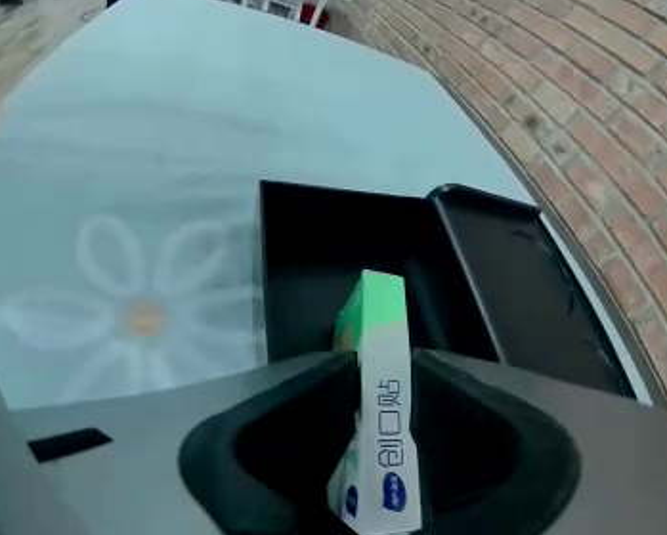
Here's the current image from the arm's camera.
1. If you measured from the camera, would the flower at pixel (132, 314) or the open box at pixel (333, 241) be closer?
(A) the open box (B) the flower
B
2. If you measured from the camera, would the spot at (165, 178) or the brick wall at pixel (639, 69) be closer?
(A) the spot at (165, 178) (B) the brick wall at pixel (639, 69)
A
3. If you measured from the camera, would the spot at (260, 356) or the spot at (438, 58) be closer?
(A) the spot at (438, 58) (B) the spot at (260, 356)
B
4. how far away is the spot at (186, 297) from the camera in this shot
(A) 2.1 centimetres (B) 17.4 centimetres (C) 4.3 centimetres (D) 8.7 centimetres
B
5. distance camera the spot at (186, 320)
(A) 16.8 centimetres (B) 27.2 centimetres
A
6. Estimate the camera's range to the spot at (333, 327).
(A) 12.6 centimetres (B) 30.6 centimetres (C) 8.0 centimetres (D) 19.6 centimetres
D
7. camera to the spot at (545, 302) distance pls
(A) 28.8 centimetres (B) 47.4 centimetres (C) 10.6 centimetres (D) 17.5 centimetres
D
